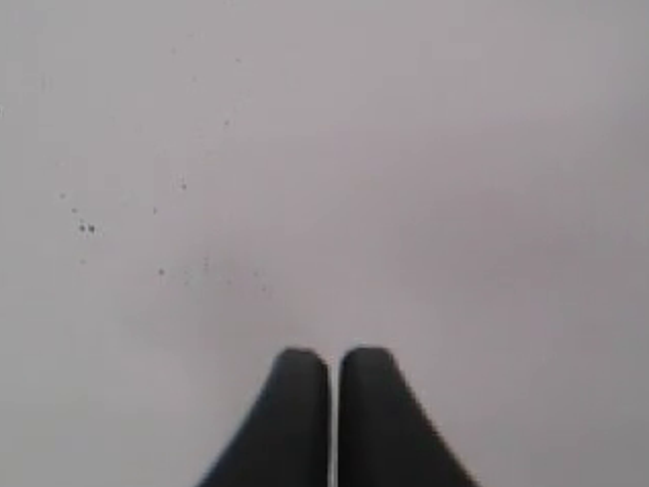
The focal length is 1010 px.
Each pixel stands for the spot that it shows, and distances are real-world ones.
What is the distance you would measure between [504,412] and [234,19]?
12.59 inches

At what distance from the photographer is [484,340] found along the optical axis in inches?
26.51

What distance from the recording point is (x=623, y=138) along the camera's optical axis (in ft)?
2.026

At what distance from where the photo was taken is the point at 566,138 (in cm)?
62.8

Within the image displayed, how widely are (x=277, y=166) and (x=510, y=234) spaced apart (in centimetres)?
16.5

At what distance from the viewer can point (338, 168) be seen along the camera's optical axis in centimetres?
67.8

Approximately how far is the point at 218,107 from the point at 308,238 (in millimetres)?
110

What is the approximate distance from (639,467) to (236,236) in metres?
0.307

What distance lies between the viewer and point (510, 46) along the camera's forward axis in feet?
2.052

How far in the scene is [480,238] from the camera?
25.94 inches

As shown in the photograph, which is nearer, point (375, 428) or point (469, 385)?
point (375, 428)

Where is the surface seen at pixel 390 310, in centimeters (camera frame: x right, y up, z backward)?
(4.4, -4.5, -68.9)

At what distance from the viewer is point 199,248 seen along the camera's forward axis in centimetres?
72.5

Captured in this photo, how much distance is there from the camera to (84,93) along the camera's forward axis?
0.726 metres

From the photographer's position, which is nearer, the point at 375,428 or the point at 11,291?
the point at 375,428

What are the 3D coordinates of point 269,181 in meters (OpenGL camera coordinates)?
(-0.038, 0.043, -0.696)

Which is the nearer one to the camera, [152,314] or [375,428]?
[375,428]

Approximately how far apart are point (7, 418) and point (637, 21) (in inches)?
21.91

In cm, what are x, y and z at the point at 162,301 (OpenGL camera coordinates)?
(-11.8, -4.2, -74.5)

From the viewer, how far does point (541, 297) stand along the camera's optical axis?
655 millimetres

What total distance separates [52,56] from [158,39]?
0.282ft
